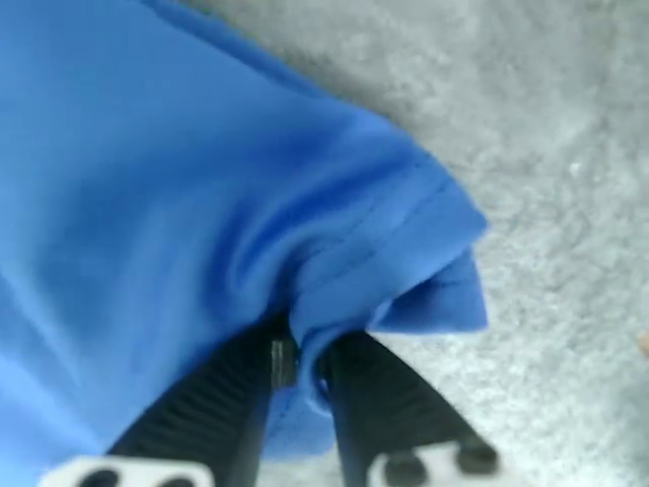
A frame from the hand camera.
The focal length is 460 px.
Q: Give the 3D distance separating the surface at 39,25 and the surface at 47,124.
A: I get 0.7 inches.
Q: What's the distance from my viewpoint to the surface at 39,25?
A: The surface at 39,25 sits about 3.0 inches away.
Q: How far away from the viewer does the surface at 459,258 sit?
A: That's 4.3 inches.
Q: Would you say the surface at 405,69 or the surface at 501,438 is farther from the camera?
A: That's the surface at 501,438.
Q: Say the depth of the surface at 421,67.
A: Close to 3.6 inches.
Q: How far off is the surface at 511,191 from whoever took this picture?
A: Somewhere near 4.2 inches.
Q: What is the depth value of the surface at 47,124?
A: It's roughly 3.3 inches from the lens.
